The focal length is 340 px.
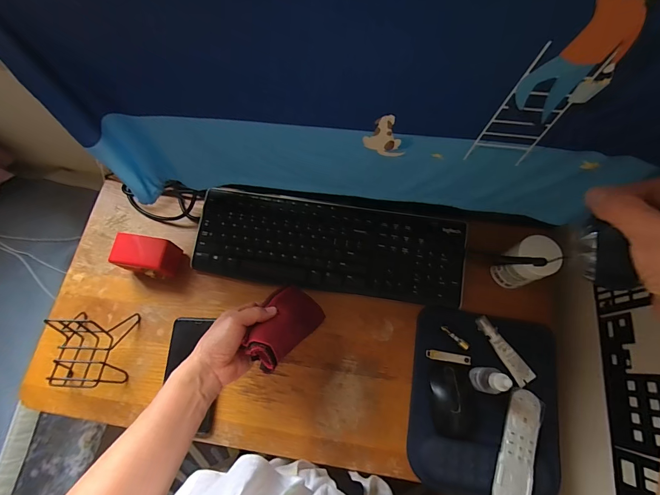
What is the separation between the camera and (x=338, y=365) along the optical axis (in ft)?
1.697

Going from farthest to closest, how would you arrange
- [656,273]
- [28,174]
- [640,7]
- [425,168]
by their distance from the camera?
[28,174] > [425,168] > [656,273] > [640,7]

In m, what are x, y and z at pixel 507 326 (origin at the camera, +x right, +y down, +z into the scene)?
(0.323, 0.144, 0.621)

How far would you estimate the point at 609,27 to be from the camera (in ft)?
0.715

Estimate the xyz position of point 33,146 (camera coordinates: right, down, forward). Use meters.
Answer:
(-0.801, -0.273, 0.921)

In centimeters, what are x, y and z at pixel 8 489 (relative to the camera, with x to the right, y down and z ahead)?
(-67.7, 51.0, 71.9)

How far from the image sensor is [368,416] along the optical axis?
0.493 metres

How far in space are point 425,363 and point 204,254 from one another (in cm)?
38.6

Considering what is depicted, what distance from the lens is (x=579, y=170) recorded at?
349 millimetres

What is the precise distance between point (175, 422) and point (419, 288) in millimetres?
366

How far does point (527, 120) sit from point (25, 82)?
456 millimetres

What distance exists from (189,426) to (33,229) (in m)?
0.955

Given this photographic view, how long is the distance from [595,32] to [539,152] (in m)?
0.129

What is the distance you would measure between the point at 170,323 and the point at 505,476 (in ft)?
1.710

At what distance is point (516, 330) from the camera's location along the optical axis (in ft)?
2.004

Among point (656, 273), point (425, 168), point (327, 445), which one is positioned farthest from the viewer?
point (327, 445)

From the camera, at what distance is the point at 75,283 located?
0.573 meters

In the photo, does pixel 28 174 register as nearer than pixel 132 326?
No

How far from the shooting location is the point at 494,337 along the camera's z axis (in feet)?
1.663

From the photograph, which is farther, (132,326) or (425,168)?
(132,326)

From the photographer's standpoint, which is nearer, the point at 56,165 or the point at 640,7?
the point at 640,7

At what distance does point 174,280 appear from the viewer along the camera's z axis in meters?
0.556

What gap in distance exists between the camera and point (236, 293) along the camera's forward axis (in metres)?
0.553
